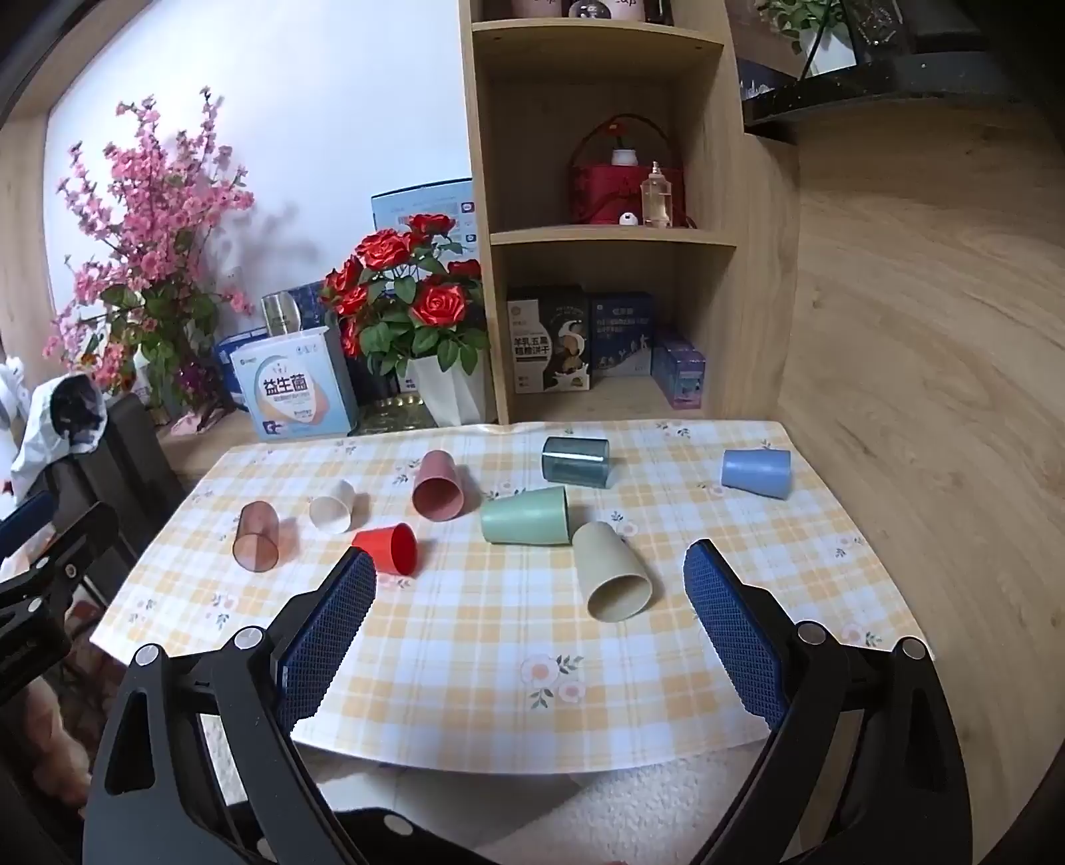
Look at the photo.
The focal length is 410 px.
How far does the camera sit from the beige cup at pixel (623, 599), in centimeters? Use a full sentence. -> The beige cup at pixel (623, 599) sits 42.2 cm from the camera.
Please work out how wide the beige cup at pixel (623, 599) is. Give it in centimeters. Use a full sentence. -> To grasp the beige cup at pixel (623, 599), the gripper must open about 6.6 cm.
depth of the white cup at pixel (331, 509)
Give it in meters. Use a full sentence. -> The white cup at pixel (331, 509) lies at roughly 0.546 m from the camera.
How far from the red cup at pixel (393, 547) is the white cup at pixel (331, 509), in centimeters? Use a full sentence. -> The direct distance between the white cup at pixel (331, 509) and the red cup at pixel (393, 547) works out to 14.8 cm.
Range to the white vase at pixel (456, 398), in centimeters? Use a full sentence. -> Looking through the camera, the white vase at pixel (456, 398) is about 74.4 cm away.
